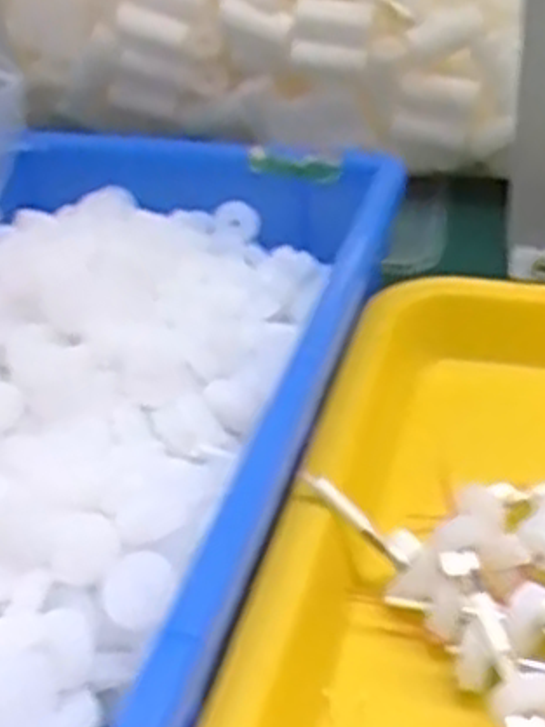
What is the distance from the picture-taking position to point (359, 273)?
43.8 cm

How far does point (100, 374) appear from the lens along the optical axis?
37.8cm

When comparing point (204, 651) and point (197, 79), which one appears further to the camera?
point (197, 79)

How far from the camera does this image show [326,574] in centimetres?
34.2

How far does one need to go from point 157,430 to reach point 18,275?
0.094 m

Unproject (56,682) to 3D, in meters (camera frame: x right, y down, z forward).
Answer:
(-0.057, 0.084, 0.300)

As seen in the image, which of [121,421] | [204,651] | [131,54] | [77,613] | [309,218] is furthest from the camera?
[131,54]

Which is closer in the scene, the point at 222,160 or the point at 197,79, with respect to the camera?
the point at 222,160

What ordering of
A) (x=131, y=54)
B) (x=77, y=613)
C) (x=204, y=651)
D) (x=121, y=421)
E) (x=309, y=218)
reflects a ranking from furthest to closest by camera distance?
(x=131, y=54)
(x=309, y=218)
(x=121, y=421)
(x=77, y=613)
(x=204, y=651)

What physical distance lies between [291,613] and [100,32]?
15.05 inches

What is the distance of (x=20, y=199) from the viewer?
1.624 feet

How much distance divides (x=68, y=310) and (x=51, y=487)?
83mm

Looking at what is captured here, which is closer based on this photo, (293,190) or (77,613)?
(77,613)

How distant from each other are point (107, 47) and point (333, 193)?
168 millimetres

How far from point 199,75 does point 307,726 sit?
1.268 ft

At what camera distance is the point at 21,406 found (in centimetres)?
38.0

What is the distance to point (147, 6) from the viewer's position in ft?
1.898

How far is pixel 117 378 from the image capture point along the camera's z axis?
37.9 cm

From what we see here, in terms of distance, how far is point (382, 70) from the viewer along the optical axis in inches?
21.93

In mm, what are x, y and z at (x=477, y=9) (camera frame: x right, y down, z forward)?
(104, -180, 554)

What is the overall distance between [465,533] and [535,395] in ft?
0.402

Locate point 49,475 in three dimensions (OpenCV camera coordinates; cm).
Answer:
(-6.8, 3.4, 34.4)

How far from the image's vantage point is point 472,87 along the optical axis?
56.8cm
